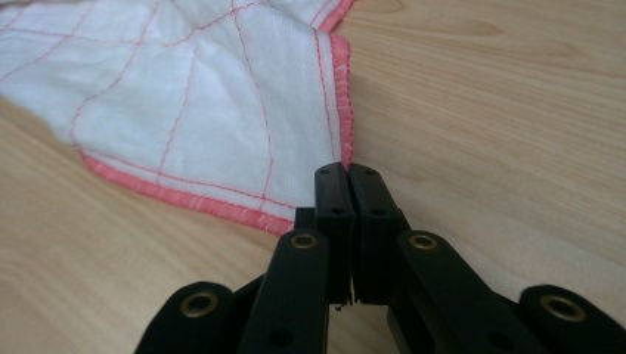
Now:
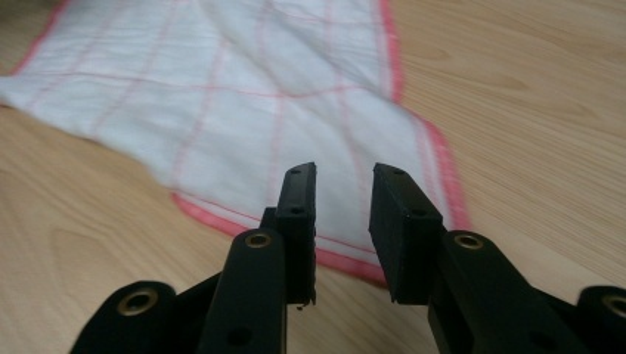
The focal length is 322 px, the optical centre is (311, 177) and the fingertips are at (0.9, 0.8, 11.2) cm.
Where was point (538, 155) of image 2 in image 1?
[515, 113]
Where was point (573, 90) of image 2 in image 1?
[557, 27]
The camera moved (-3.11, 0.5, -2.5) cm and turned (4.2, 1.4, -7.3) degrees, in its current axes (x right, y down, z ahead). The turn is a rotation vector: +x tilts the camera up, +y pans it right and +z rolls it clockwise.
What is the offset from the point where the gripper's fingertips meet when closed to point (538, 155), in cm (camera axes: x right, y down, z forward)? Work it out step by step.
In image 1: (515, 113)
Lens distortion: small
Without the rotation = (515, 113) rotated by (-4.2, -1.4, 7.3) degrees = (507, 163)
Parallax in x = 507 − 538 = -31 px
Pixels from centre = 507 − 311 = 196 px
Depth = (focal length × move right − pixels from centre × move ahead) / parallax = (322 × (-3.11) − 196 × (-2.5)) / (-31) = (-1001.42 − (-490)) / (-31) = -511.42 / (-31) = 16.5 cm
Right of the camera ≈ 11.8 cm
Down from the camera ≈ -1.2 cm
Offset = (right, down, depth) − fingertips = (11.8, -1.2, 16.5) − (0.9, 0.8, 11.2) = (10.9, -2.0, 5.3) cm
Between the fingers? no
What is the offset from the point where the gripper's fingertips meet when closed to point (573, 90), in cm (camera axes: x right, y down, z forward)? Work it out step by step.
In image 1: (557, 27)
Lens distortion: small
Without the rotation = (557, 27) rotated by (-4.2, -1.4, 7.3) degrees = (553, 87)
Parallax in x = 553 − 573 = -20 px
Pixels from centre = 553 − 311 = 242 px
Depth = (focal length × move right − pixels from centre × move ahead) / parallax = (322 × (-3.11) − 242 × (-2.5)) / (-20) = (-1001.42 − (-605)) / (-20) = -396.42 / (-20) = 19.8 cm
Right of the camera ≈ 16.3 cm
Down from the camera ≈ -5.4 cm
Offset = (right, down, depth) − fingertips = (16.3, -5.4, 19.8) − (0.9, 0.8, 11.2) = (15.4, -6.2, 8.6) cm
Between the fingers? no
